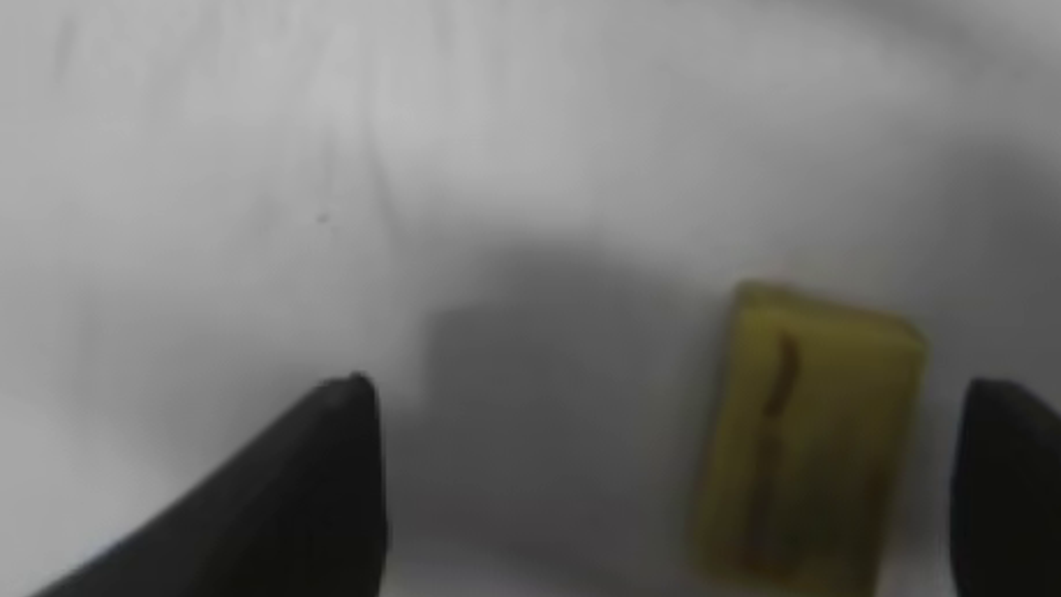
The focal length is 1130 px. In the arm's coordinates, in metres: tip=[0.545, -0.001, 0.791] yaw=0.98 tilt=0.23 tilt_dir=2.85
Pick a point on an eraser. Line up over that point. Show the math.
Eraser: at (805, 445)
Where the gripper would land: (668, 390)
Gap right in the image ~ 0.016 m
Gap up in the image ~ -0.002 m
Image right, in the arm's axes = (cos(yaw), sin(yaw)) = (cos(0.98), sin(0.98)) = (0.557, 0.830)
Image up, in the arm's axes = (-sin(yaw), cos(yaw)) = (-0.830, 0.557)
Move = gap right * image right + gap up * image up = 0.016 * (0.557, 0.830) + (-0.002) * (-0.830, 0.557) = (0.011, 0.012) m
New position = tip + move = (0.545, -0.001) + (0.011, 0.012) = (0.556, 0.011) m
Length of the move = sqrt(0.011**2 + 0.012**2) = 0.016 m
Lined up already (within 0.02 m)? 0.016 < 0.02, so yes
